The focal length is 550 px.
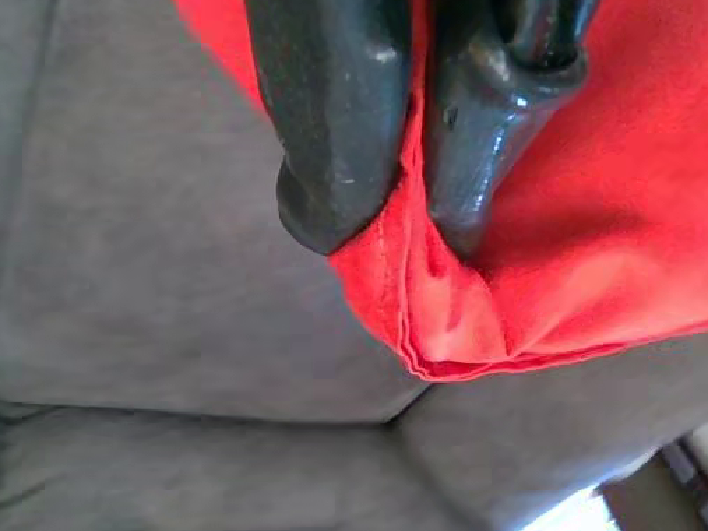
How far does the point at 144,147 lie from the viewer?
38.6 cm

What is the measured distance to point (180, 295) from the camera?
1.569ft

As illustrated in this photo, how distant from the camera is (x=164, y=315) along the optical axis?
0.492 meters

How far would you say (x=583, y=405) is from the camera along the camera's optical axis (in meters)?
0.590

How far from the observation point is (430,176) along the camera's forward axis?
0.065 m

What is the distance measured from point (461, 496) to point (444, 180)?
2.567ft

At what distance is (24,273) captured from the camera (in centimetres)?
44.9

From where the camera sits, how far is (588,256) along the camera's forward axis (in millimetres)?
89

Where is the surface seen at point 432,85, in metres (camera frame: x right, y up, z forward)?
(0.009, 0.020, 0.061)

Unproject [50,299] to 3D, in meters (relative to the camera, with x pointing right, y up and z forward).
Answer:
(-0.250, -0.029, 0.468)

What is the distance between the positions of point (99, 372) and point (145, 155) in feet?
0.842

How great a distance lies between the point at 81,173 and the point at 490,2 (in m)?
0.395

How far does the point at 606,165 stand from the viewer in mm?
94

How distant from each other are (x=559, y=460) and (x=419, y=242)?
690 millimetres

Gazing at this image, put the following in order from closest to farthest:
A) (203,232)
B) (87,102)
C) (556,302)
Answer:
(556,302)
(87,102)
(203,232)

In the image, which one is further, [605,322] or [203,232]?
[203,232]

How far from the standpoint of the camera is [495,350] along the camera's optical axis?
8.5 cm

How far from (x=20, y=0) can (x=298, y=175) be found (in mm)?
350

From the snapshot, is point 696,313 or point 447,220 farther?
point 696,313

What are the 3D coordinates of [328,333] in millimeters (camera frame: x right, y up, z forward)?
(-24, -68, 553)

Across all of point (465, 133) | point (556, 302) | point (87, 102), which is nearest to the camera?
point (465, 133)

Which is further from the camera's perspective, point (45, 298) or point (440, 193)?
point (45, 298)

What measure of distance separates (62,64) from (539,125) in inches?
14.64
